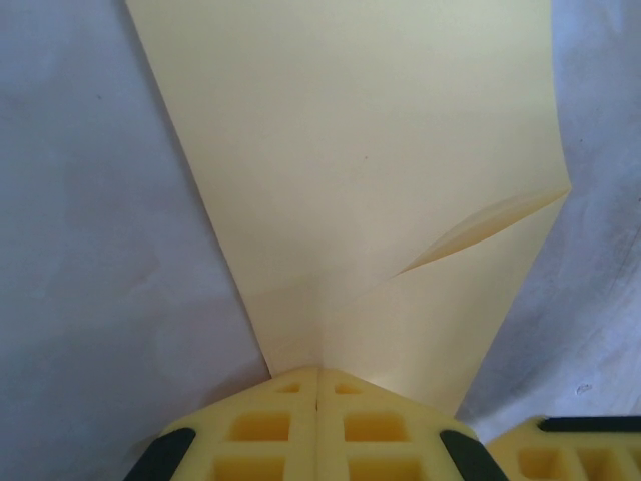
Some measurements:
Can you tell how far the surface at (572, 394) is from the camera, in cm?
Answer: Seen from the camera, the surface at (572, 394) lies at a depth of 17.0 cm.
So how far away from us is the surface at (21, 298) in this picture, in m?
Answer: The range from the camera to the surface at (21, 298) is 0.059 m.
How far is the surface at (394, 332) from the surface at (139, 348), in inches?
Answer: A string stretched from the surface at (394, 332) to the surface at (139, 348) would measure 2.4 in.
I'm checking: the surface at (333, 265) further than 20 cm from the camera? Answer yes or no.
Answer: no
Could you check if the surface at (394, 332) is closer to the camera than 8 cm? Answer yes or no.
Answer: no
